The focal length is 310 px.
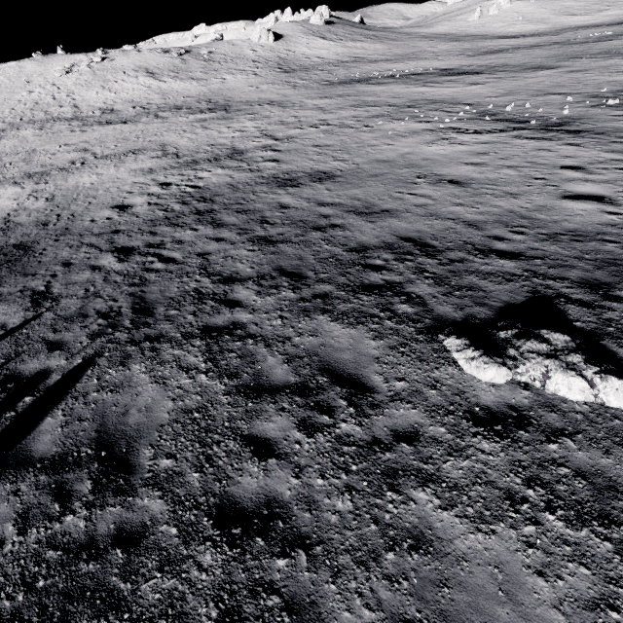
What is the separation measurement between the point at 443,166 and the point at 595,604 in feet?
51.4

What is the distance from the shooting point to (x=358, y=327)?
698 centimetres

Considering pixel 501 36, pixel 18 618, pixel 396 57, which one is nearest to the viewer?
pixel 18 618

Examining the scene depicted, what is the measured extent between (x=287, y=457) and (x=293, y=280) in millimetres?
4973

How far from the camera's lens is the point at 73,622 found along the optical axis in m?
3.48

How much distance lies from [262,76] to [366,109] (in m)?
27.4

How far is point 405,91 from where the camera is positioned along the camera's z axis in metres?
29.9

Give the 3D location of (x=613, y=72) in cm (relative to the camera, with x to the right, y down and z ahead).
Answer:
(2623, -2074, 2703)

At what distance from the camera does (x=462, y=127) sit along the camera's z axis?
1938cm

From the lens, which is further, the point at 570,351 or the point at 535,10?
the point at 535,10

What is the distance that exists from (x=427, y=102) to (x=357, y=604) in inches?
1225

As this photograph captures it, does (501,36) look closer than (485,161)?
No

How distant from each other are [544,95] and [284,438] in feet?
103

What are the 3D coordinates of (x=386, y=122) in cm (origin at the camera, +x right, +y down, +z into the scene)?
(535, -1342, 2208)

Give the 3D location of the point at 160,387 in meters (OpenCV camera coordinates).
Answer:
(-2.96, 1.49, 6.09)

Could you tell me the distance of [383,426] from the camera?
5105mm

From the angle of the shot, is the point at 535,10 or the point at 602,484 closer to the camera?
the point at 602,484

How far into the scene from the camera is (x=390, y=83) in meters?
34.0

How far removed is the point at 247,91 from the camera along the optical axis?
37438 millimetres

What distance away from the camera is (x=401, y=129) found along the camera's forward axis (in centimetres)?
2027

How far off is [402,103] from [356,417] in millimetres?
28882

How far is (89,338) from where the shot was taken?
7418 mm

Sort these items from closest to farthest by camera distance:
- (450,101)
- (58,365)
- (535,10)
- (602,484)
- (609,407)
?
(602,484) < (609,407) < (58,365) < (450,101) < (535,10)
